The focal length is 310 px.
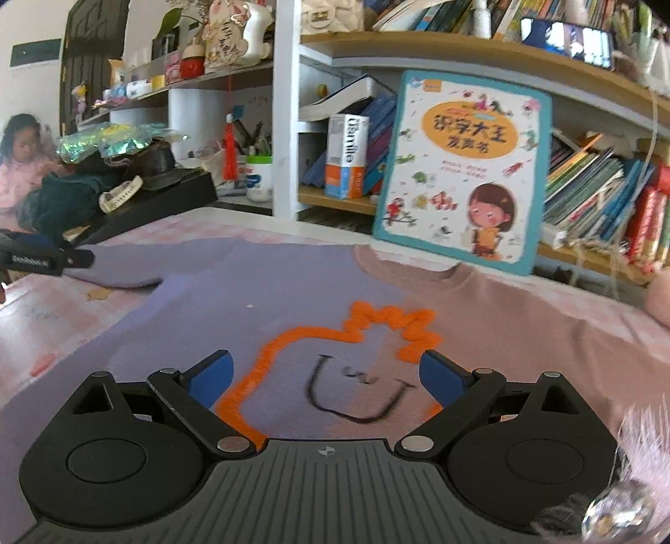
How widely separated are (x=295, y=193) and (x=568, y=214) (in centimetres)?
47.2

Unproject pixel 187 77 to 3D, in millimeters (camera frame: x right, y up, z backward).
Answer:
(-330, 489, -591)

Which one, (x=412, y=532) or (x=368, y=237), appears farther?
(x=368, y=237)

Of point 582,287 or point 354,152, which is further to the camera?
point 354,152

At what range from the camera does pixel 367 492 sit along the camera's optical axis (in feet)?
0.143

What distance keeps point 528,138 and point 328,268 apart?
0.343 meters

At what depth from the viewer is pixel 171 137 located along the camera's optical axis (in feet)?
1.959

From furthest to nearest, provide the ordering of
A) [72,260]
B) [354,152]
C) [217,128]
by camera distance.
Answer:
[217,128], [354,152], [72,260]

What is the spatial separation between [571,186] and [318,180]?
45.9cm

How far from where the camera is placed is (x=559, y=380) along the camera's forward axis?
7.1 cm

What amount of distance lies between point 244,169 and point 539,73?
2.088ft

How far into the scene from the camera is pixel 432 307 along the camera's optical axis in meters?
0.278

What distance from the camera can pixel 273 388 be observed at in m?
0.187

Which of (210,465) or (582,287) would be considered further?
(582,287)

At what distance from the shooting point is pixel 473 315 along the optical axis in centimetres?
26.7

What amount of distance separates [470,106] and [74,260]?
1.742ft

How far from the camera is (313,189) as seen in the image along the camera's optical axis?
56.3 centimetres

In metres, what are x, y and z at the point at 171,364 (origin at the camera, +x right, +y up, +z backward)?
(-0.107, -0.060, -0.197)

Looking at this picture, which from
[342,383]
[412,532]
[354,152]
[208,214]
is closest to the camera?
[412,532]

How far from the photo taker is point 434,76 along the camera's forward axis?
0.390 metres

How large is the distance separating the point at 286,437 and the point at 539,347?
0.221 m

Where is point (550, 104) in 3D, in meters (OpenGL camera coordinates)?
(0.335, 0.258, -0.317)

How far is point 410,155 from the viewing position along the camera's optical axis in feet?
1.400
